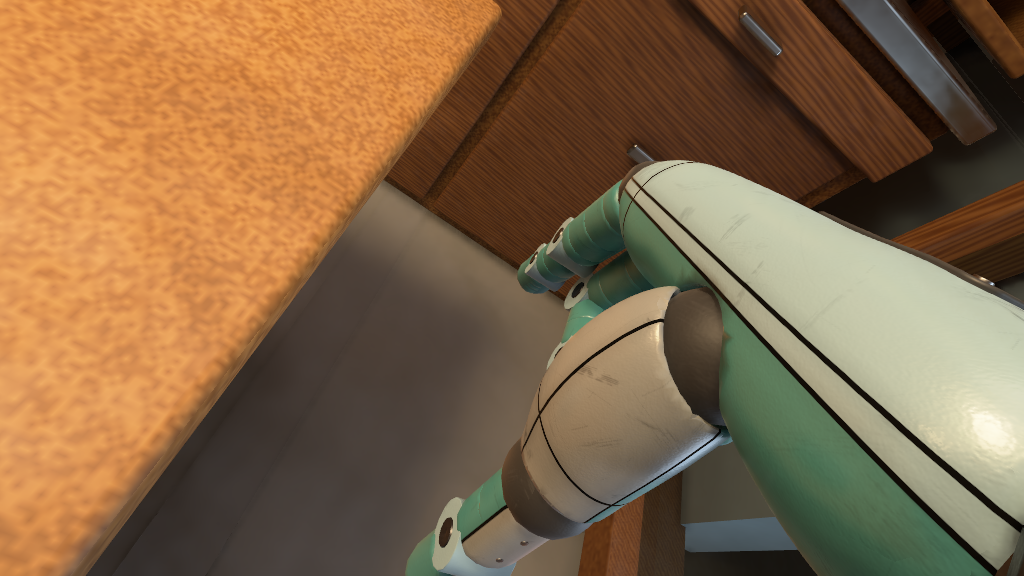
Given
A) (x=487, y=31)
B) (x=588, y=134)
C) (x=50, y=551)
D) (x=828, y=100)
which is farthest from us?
(x=588, y=134)

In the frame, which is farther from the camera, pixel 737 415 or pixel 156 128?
pixel 156 128

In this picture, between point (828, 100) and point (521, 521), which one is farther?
point (828, 100)

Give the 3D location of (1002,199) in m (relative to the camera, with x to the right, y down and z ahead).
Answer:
(1.031, -0.186, 0.987)

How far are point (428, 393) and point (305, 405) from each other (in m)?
0.350

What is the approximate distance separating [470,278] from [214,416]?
0.883m

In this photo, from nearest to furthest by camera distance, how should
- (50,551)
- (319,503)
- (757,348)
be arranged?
(757,348) → (50,551) → (319,503)

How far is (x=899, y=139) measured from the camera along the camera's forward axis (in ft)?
3.497

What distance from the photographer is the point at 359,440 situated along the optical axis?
1.262 m

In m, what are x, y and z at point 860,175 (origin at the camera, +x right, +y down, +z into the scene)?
(0.898, -0.290, 1.210)

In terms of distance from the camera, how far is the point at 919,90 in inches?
39.19

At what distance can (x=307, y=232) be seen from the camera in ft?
1.064

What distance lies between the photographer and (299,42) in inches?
15.59

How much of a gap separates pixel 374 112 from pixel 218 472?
1.028 metres

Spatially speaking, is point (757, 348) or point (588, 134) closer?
point (757, 348)

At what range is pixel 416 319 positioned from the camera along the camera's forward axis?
151.6cm

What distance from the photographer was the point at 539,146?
4.502 feet

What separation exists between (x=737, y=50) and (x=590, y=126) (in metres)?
0.382

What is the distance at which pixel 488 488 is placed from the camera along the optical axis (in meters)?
0.127

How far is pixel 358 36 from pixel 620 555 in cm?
140.9

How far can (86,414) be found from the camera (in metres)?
0.223

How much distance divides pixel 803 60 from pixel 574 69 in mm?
502

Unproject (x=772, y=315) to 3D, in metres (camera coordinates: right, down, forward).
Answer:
(0.039, 0.004, 0.071)
